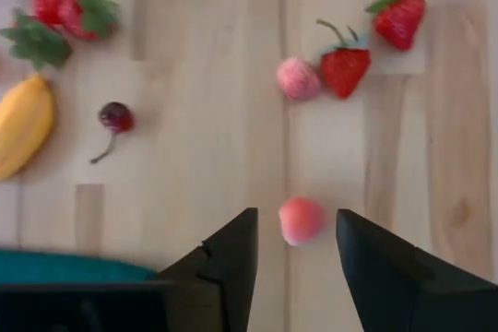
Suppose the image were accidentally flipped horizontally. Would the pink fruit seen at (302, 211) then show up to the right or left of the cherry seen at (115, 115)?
left
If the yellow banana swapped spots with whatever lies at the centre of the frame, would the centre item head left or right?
left
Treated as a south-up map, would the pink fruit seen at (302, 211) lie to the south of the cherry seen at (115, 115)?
no
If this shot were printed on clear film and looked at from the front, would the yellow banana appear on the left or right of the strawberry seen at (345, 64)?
left
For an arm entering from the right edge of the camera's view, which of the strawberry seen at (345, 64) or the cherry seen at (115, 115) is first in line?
the strawberry
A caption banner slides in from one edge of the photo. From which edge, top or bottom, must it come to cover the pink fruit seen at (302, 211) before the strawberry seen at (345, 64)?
bottom
